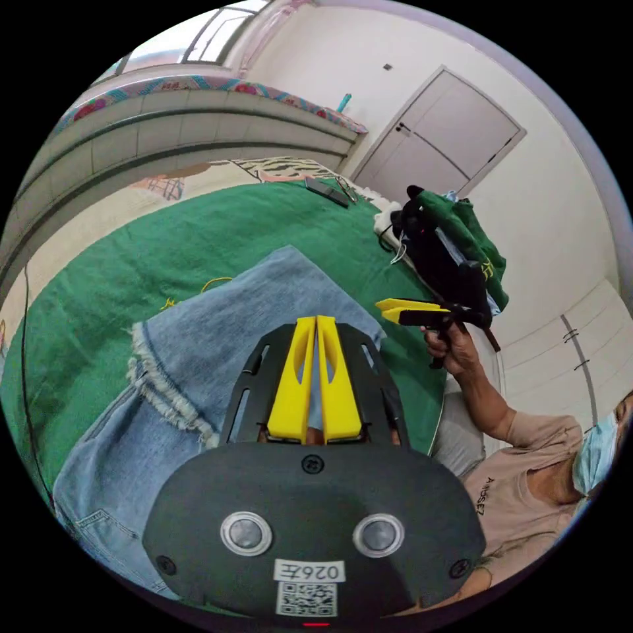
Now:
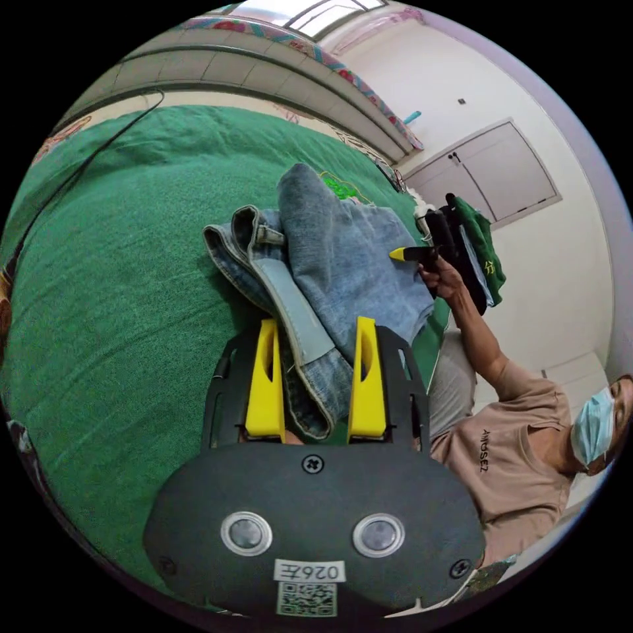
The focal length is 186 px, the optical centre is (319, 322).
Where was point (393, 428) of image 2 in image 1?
on the gripper
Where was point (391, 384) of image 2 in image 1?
on the gripper
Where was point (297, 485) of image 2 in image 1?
on the gripper
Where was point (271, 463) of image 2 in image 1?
on the gripper
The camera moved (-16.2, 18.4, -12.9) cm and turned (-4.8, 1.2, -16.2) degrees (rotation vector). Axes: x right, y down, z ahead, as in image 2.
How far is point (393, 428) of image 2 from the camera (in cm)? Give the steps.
In image 1: it moves with the camera, so can't triangulate
Depth by eye ≈ 6.2 cm
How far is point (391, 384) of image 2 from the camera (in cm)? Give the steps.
In image 1: it moves with the camera, so can't triangulate
Depth by eye ≈ 7.8 cm
